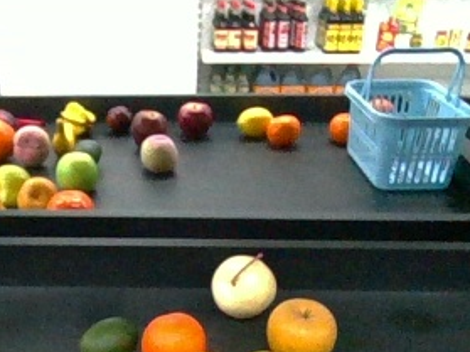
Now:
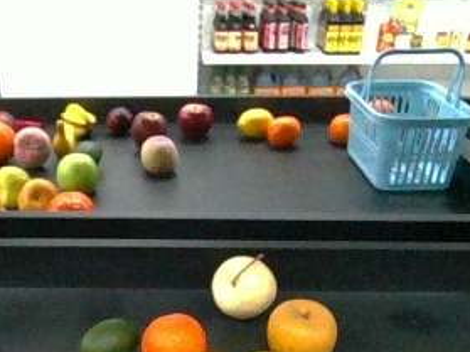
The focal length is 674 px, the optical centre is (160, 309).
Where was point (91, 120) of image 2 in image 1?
[91, 118]
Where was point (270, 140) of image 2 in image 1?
[270, 139]
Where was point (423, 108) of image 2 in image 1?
[423, 107]
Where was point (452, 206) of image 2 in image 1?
[452, 205]
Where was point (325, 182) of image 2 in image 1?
[326, 181]
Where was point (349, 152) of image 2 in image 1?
[349, 151]
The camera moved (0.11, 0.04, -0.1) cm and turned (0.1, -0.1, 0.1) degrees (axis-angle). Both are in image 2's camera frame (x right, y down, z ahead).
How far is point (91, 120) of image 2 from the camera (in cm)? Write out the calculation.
Match in image 1: (91, 118)
Lens distortion: small
Corrected for the turn = (91, 118) rotated by (-0.1, 0.1, -0.1) degrees = (92, 119)
Parallax in x = 92 - 91 = 1 px, too small to triangulate
Depth by eye ≈ 173.6 cm
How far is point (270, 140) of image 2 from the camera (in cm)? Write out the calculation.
Match in image 1: (270, 139)
Lens distortion: small
Corrected for the turn = (270, 139) rotated by (-0.1, 0.1, -0.1) degrees = (271, 140)
Parallax in x = 271 - 270 = 1 px, too small to triangulate
Depth by eye ≈ 168.1 cm
